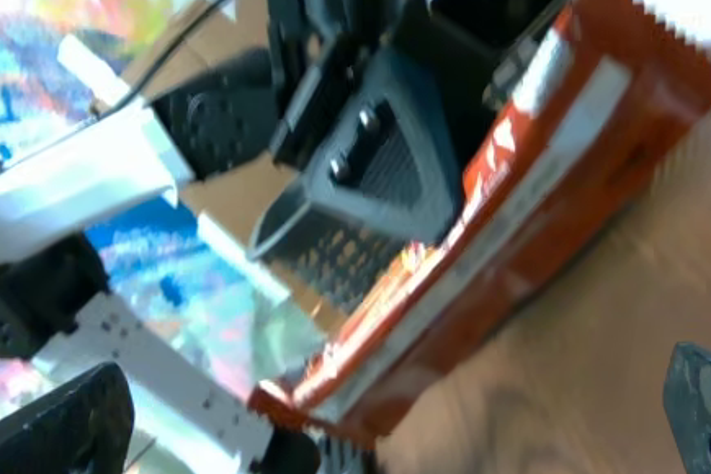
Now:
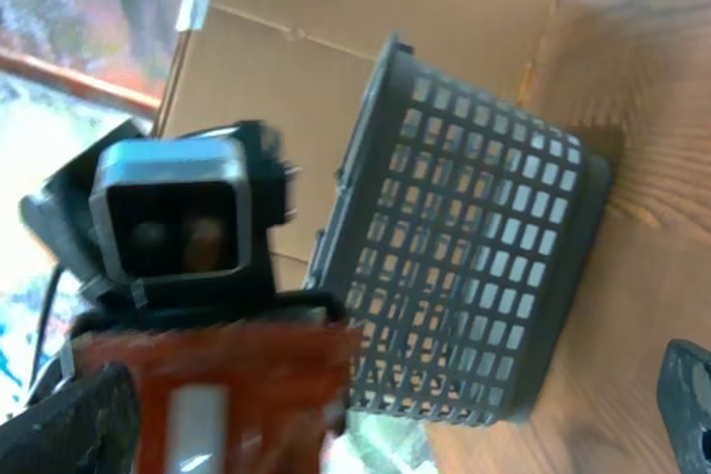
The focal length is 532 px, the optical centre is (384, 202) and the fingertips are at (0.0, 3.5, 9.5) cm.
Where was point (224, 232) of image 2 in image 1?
[524, 15]
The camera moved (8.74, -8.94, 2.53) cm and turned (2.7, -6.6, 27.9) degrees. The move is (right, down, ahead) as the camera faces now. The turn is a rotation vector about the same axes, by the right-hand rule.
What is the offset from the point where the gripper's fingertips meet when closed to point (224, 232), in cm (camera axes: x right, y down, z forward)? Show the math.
Same point in image 1: (524, 15)
Lens distortion: small
Without the rotation = (524, 15) rotated by (-2.7, 6.6, -27.9) degrees = (486, -21)
Parallax in x = 486 - 224 = 262 px
Pixels from centre = 486 - 384 = 102 px
Depth = (focal length * move right - pixels from centre * move ahead) / parallax = (532 * 8.74 - 102 * 2.53) / 262 = (4649.68 - 258.06) / 262 = 4391.62 / 262 = 16.8 cm
Right of the camera = (x - centre x) * depth / focal length = (224 - 384) * 16.8 / 532 = -5.1 cm
Down from the camera = (y - centre y) * depth / focal length = (232 - 202) * 16.8 / 532 = 0.9 cm
Offset = (right, down, depth) - fingertips = (-5.1, 0.9, 16.8) - (0.0, 3.5, 9.5) = (-5.1, -2.6, 7.3) cm
Between the fingers? no
